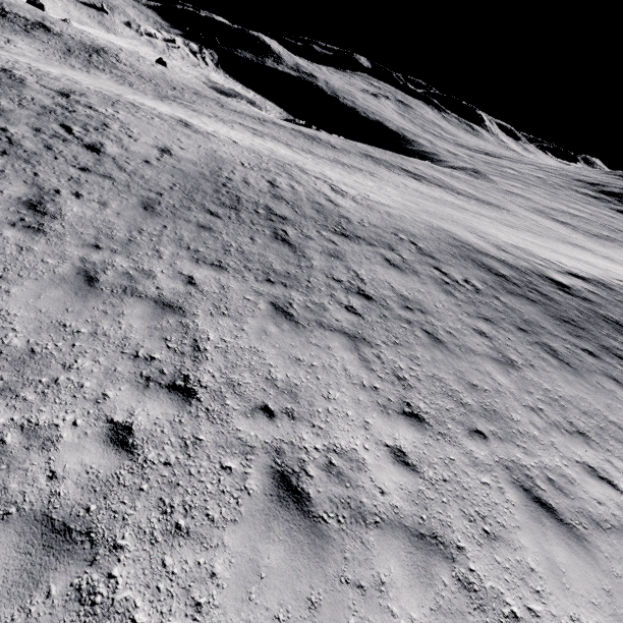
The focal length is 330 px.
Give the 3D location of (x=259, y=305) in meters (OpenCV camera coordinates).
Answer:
(-1.21, -0.13, 7.56)

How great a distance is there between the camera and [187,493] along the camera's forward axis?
12.9 ft

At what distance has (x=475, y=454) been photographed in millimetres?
5745

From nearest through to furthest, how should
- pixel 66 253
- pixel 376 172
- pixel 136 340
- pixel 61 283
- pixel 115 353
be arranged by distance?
pixel 115 353
pixel 136 340
pixel 61 283
pixel 66 253
pixel 376 172

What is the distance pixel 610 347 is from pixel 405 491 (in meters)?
11.1

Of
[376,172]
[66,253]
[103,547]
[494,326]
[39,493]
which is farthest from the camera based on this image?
[376,172]

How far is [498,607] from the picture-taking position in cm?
381

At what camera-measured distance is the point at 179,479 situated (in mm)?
4023

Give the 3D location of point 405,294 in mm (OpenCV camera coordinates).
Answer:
(2939, -523, 10159)

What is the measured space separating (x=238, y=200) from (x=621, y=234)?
80655 millimetres

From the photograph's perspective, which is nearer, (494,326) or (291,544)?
(291,544)

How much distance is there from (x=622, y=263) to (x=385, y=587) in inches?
1824

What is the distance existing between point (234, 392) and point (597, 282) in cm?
2073

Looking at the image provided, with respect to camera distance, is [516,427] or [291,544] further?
[516,427]

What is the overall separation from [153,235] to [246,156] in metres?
12.3

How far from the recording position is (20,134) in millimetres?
11261

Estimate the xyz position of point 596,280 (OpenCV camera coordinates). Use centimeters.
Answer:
(1558, -170, 1783)

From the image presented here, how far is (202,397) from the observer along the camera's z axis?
201 inches

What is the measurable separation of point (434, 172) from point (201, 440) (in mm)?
64309

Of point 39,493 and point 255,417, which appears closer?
point 39,493

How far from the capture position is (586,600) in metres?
4.17

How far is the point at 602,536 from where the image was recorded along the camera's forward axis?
5035 mm

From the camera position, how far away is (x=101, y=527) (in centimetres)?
341
